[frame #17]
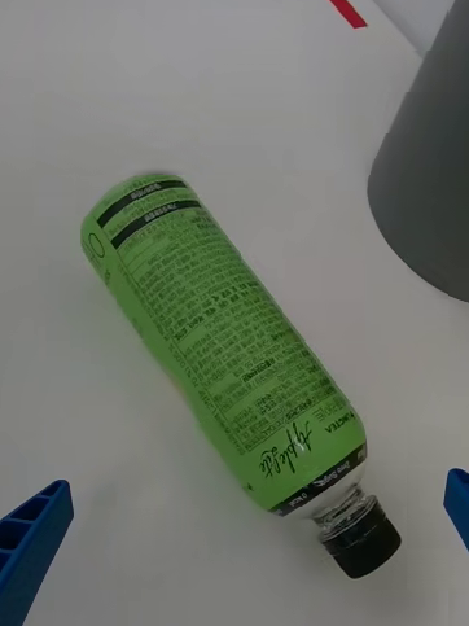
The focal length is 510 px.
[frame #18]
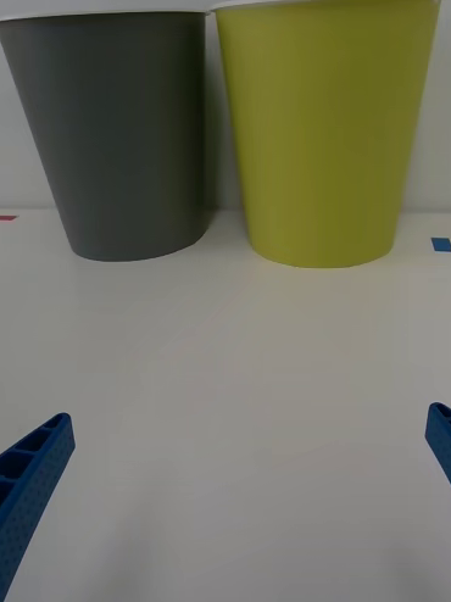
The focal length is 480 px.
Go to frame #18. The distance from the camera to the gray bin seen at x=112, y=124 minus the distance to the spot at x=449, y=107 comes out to -3.3 inches.
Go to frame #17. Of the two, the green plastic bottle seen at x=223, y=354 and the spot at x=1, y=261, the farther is the spot at x=1, y=261.
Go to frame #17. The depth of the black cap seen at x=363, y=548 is 8.1 inches.
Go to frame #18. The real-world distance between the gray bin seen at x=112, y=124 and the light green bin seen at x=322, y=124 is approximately 7.3 inches.
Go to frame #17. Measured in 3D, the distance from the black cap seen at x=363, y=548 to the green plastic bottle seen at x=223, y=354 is 4.0 inches.
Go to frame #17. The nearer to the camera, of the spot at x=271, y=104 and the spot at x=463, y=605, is the spot at x=463, y=605.
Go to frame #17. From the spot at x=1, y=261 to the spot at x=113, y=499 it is 5.5 inches.
